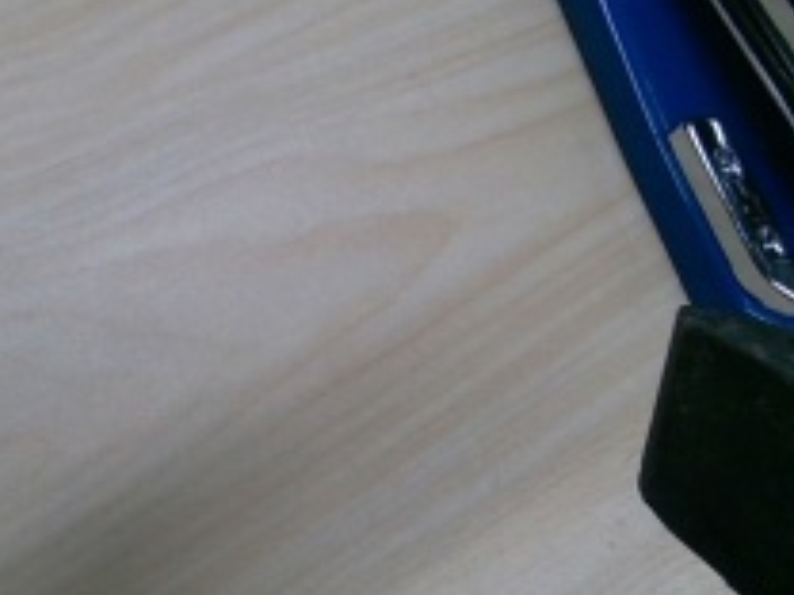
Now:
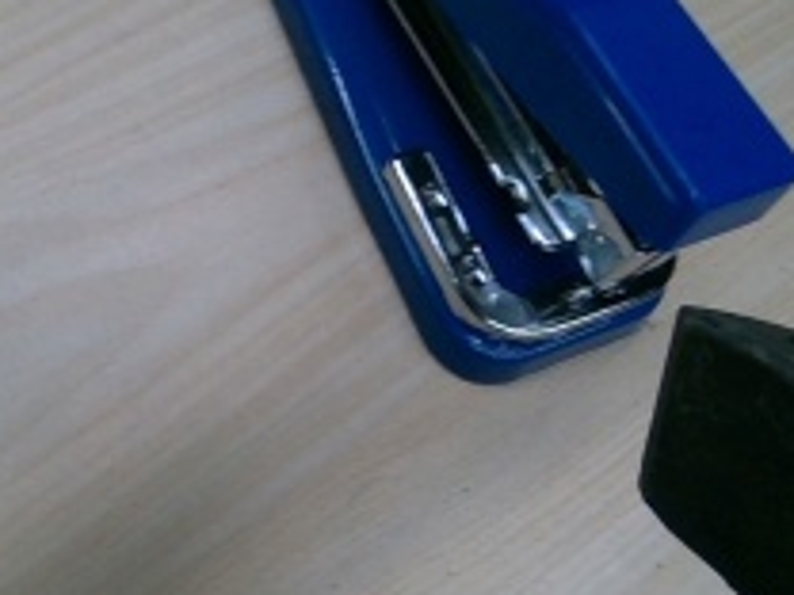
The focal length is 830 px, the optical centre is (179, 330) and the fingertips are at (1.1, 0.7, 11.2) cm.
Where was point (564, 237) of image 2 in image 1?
out of view
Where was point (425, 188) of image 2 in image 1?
[717, 155]
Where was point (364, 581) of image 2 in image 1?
[642, 541]
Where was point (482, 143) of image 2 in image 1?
[791, 112]
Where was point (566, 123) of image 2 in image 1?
out of view
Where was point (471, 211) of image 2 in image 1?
[763, 182]
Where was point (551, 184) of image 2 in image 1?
out of view
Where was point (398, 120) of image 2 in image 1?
[687, 86]
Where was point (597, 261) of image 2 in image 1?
out of view
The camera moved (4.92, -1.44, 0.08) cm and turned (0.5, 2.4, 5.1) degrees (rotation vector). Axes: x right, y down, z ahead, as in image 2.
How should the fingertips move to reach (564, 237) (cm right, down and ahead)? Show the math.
In image 1: out of view, so can't triangulate
Depth ≈ 16.0 cm
Right of the camera = (x - centre x) * depth / focal length = (564 - 179) * 16.0 / 830 = 7.4 cm
Down from the camera = (y - centre y) * depth / focal length = (237 - 330) * 16.0 / 830 = -1.8 cm
Offset = (right, down, depth) - fingertips = (7.4, -1.8, 16.0) - (1.1, 0.7, 11.2) = (6.3, -2.5, 4.8) cm
Between the fingers? no
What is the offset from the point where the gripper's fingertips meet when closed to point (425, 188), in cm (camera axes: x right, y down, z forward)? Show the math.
In image 1: (717, 155)
Lens distortion: small
Corrected for the turn = (717, 155) rotated by (-0.5, -2.4, -5.1) degrees = (651, 123)
Parallax in x = 651 - 425 = 226 px
Pixels from centre = 651 - 179 = 472 px
Depth = (focal length * move right - pixels from centre * move ahead) / parallax = (830 * 4.92 - 472 * 0.08) / 226 = (4083.6 - 37.76) / 226 = 4045.84 / 226 = 17.9 cm
Right of the camera = (x - centre x) * depth / focal length = (425 - 179) * 17.9 / 830 = 5.3 cm
Down from the camera = (y - centre y) * depth / focal length = (188 - 330) * 17.9 / 830 = -3.1 cm
Offset = (right, down, depth) - fingertips = (5.3, -3.1, 17.9) - (1.1, 0.7, 11.2) = (4.2, -3.8, 6.7) cm
Between the fingers? no
